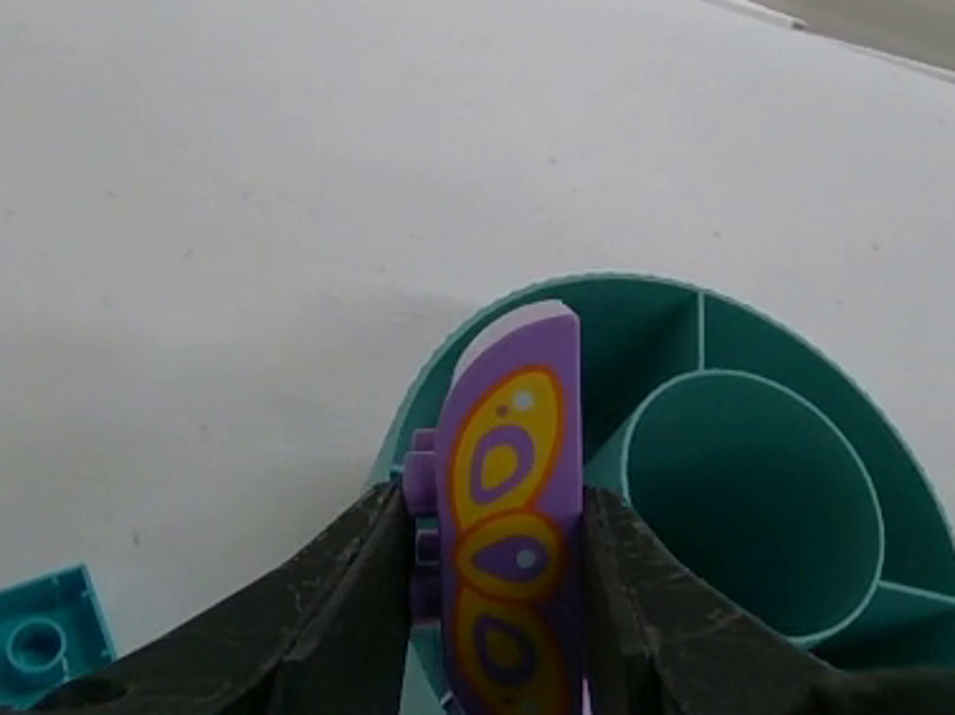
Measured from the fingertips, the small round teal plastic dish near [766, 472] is 10.9 cm away.
